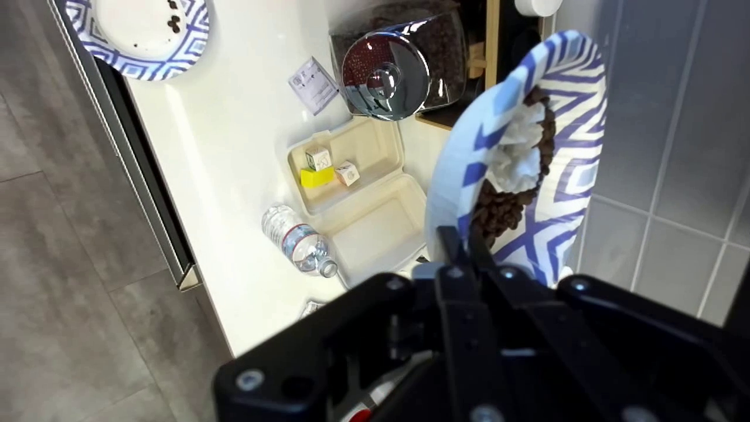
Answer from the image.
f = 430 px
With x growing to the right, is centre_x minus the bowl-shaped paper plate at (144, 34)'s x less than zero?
No.
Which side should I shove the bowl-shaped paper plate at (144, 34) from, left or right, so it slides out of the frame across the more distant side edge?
Left.
